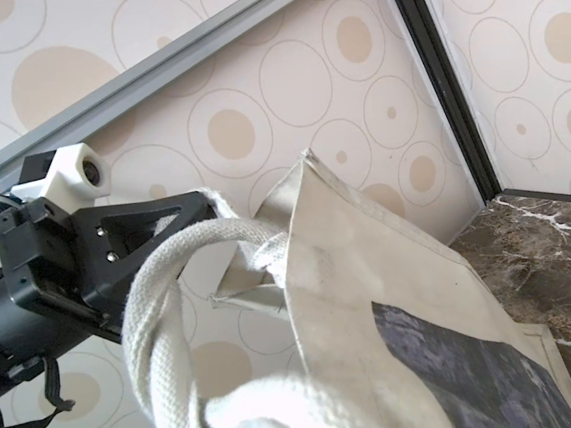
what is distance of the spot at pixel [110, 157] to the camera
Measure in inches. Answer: The spot at pixel [110, 157] sits about 21.3 inches away.
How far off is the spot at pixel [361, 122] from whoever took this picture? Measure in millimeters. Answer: It's roughly 632 millimeters from the lens.
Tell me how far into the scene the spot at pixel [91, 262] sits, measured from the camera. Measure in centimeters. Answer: Approximately 28.6 centimeters.
